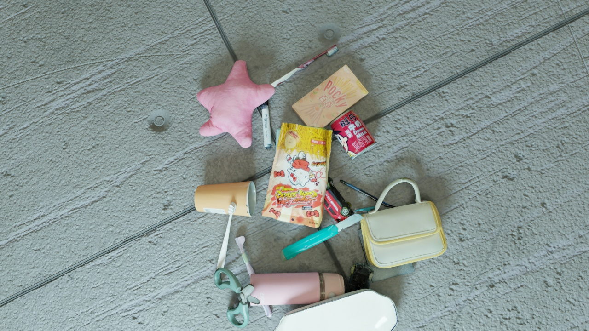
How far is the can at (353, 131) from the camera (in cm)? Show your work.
Edges: (340, 116), (364, 152)
Physical size parallel to the image plane ≈ 9.5 cm
Apparent size = sqrt((364 - 340)^2 + (152 - 116)^2) = 43 px
Focal length ≈ 420 px
Depth = focal length * physical size / apparent size = 420 * 9.5 / 43 = 92.8 cm
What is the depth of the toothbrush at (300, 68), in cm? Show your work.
Edges: (272, 86), (337, 47)
Physical size parallel to the image plane ≈ 17.5 cm
Apparent size = sqrt((337 - 272)^2 + (86 - 47)^2) = 76 px
Depth = focal length * physical size / apparent size = 420 * 17.5 / 76 = 96.7 cm
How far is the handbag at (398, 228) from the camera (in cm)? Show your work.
Edges: (392, 181), (412, 262)
Physical size parallel to the image plane ≈ 17.8 cm
Apparent size = sqrt((412 - 392)^2 + (262 - 181)^2) = 83 px
Depth = focal length * physical size / apparent size = 420 * 17.8 / 83 = 90.1 cm
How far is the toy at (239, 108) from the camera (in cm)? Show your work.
Edges: (243, 60), (208, 136)
Physical size parallel to the image plane ≈ 18.8 cm
Apparent size = sqrt((243 - 208)^2 + (136 - 60)^2) = 84 px
Depth = focal length * physical size / apparent size = 420 * 18.8 / 84 = 94.0 cm
